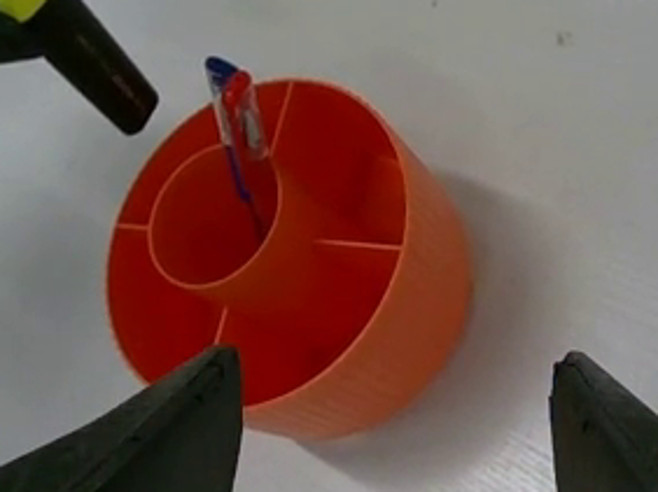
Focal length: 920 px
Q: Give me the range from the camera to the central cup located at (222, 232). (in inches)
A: Approximately 15.6 inches.
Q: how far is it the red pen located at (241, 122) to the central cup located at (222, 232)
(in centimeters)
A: approx 6.8 centimeters
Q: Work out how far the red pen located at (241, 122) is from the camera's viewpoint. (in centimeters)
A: Looks like 34.1 centimeters.
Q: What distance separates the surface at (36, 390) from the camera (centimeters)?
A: It's roughly 54.4 centimeters from the lens.
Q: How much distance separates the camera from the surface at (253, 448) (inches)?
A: Approximately 18.1 inches.
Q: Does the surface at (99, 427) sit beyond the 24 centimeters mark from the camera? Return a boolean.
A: False
